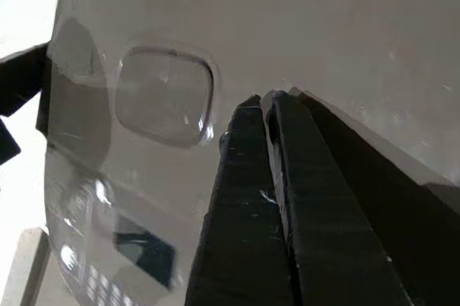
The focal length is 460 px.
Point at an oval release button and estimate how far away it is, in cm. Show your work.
Position in the image: (165, 96)
Edges: (160, 143), (169, 48)
Apparent span = √((169 − 160)² + (143 − 48)²) = 95 px
Real span ≈ 4.2 cm
Depth = focal length × real span / apparent span = 460 × 4.2 / 95 = 20.3 cm
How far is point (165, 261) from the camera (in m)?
0.187
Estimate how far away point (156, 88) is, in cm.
20.5
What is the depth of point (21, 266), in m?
0.772
